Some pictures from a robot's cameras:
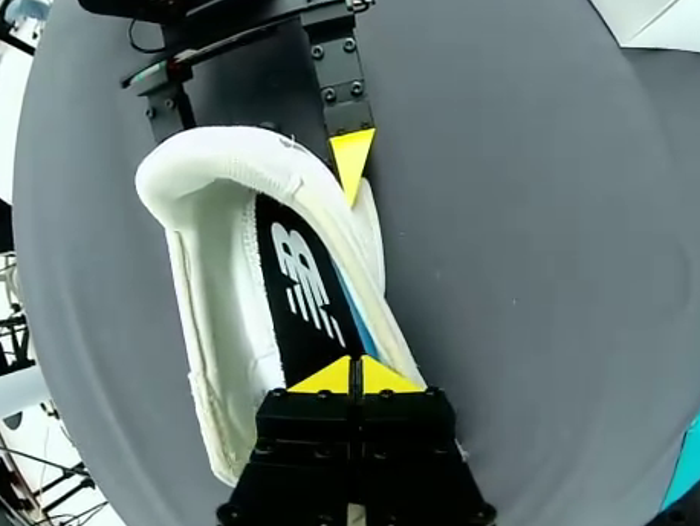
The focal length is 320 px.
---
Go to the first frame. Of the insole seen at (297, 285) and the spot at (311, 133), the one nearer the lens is the insole seen at (297, 285).
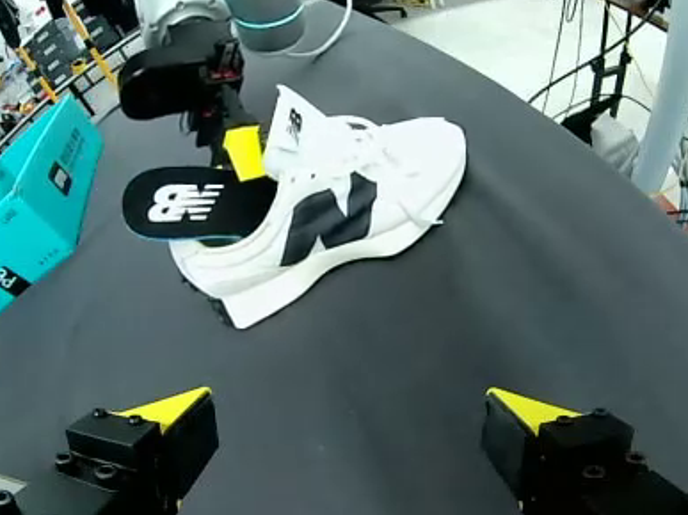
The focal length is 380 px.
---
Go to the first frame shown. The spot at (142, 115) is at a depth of 19.8 cm.
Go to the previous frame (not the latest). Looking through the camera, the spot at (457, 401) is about 18.4 cm away.
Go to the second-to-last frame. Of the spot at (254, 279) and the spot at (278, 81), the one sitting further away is the spot at (278, 81).
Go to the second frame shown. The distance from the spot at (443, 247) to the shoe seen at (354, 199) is 9.1 cm.
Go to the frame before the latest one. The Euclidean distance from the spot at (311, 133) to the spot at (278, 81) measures 4.7 cm.
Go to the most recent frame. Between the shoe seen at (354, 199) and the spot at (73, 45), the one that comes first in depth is the shoe seen at (354, 199).
